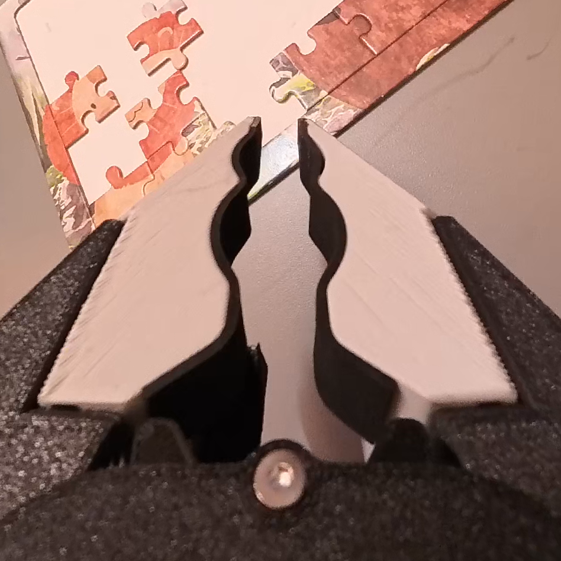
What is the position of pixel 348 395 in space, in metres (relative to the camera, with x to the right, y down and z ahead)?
(0.011, 0.016, 0.079)

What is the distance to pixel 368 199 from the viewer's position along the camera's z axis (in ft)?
0.322

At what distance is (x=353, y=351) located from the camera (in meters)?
0.074

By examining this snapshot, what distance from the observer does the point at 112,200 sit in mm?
209

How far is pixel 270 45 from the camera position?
7.39 inches

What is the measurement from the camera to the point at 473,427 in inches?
2.60

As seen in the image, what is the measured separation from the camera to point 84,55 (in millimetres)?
231

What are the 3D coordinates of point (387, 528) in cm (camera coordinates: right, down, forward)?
(1.1, 2.3, 5.5)

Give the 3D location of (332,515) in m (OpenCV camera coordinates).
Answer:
(0.005, 0.023, 0.056)

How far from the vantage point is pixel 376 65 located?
0.168m

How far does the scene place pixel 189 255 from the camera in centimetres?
8.8

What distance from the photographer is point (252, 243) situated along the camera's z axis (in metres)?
0.180
